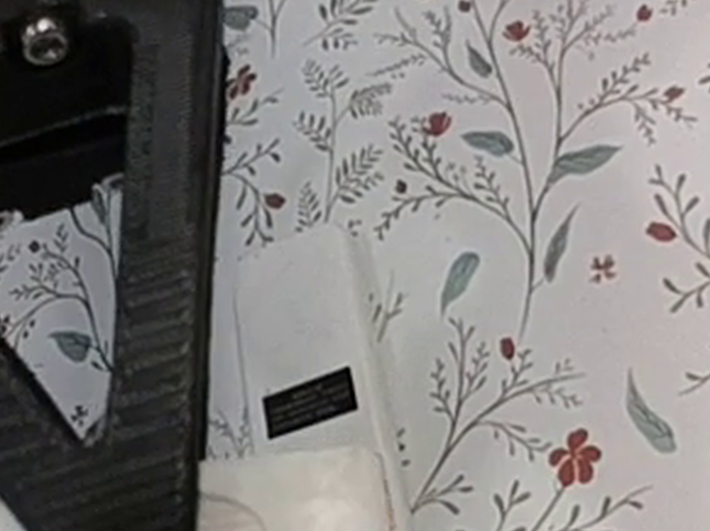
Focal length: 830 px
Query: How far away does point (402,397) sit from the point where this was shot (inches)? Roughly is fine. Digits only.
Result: 12
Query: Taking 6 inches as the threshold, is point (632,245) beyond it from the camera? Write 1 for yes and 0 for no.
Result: 1
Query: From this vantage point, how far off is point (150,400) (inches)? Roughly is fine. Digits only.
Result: 3
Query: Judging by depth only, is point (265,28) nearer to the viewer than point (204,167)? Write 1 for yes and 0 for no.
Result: 0
